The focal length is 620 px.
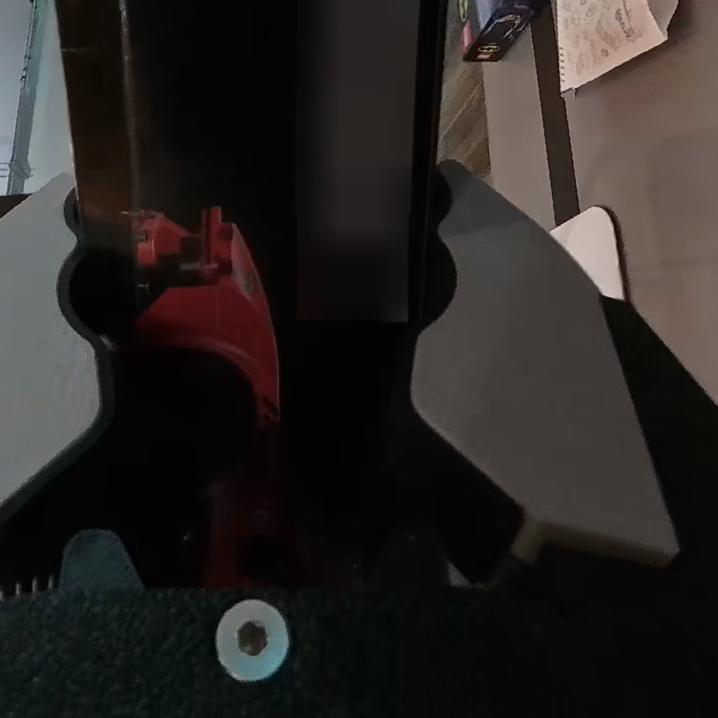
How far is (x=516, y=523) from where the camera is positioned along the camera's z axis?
7.1cm

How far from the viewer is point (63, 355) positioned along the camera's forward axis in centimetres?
7.8

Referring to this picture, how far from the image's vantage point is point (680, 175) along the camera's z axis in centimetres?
44.2

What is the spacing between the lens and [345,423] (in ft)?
0.350

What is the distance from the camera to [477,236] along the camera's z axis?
10.4 cm

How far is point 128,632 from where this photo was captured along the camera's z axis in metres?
0.055

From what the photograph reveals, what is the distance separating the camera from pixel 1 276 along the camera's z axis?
0.086 meters

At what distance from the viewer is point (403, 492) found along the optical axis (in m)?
0.086

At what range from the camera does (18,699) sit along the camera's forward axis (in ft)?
0.167
